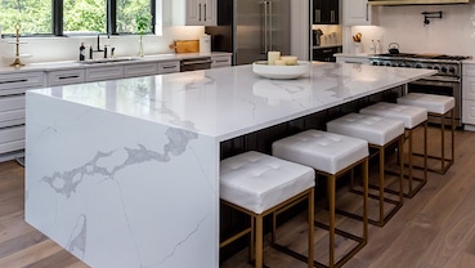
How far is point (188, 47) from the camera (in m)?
6.273
